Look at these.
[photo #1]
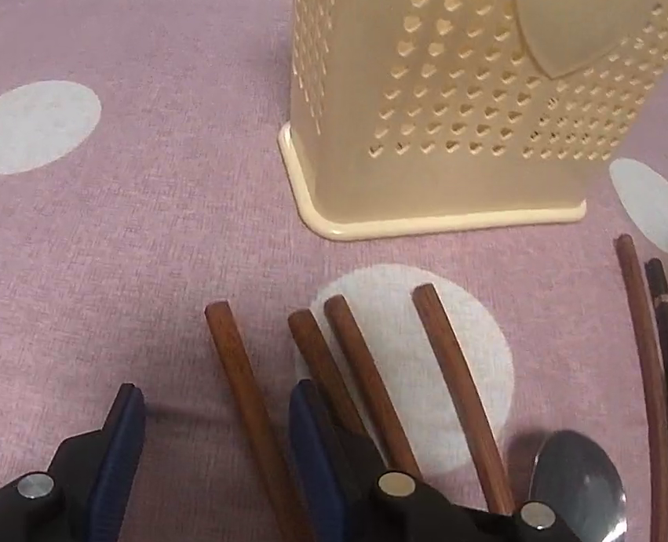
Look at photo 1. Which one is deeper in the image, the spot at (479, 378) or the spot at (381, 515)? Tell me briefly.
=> Probably the spot at (479, 378).
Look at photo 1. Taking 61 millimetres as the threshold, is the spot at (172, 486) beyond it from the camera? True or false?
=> True.
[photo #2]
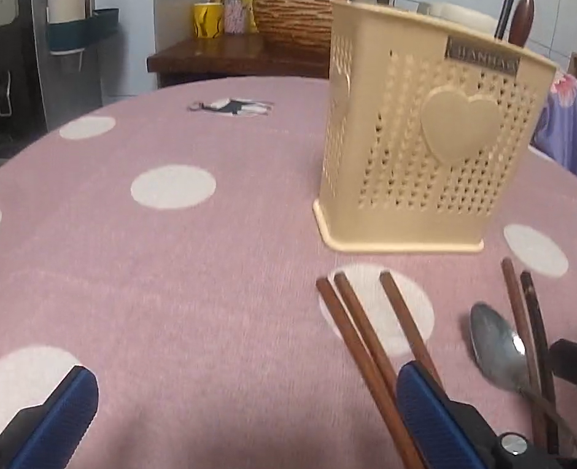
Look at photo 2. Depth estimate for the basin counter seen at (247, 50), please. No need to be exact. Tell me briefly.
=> About 798 millimetres from the camera.
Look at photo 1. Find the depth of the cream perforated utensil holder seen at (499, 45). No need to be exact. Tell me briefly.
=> 111 millimetres.
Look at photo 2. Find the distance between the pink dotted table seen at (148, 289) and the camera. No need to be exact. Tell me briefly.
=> The camera is 207 millimetres from the pink dotted table seen at (148, 289).
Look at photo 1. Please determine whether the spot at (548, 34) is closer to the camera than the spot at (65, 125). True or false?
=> True.
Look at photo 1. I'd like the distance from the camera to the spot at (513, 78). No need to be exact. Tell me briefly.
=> That's 123 millimetres.
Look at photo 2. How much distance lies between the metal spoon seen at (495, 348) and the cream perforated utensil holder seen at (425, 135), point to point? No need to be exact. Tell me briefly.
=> I'd say 125 millimetres.
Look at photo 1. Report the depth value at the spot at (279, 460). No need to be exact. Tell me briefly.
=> I'd estimate 117 millimetres.
